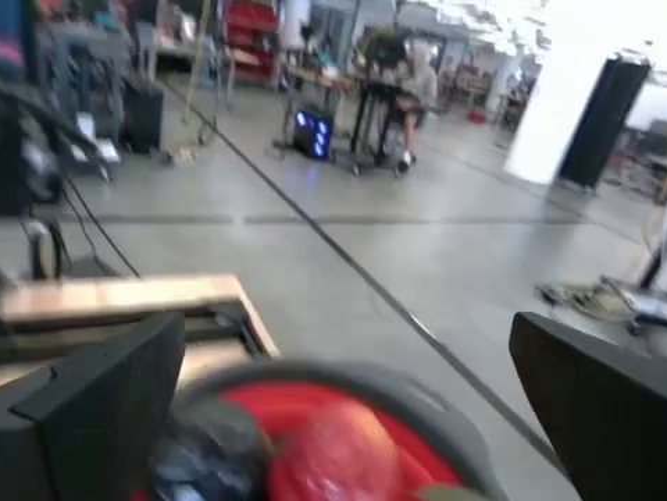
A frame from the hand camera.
Figure out whether the red fruit at [341, 444] or the surface at [539, 42] is nearer the camera.

red fruit at [341, 444]

What depth does the camera see the surface at [122, 451] at in millimeters? Just the number.

77

Can you estimate how far the red fruit at [341, 444] is from the surface at [122, 451] in millimeters? Just the number.

136

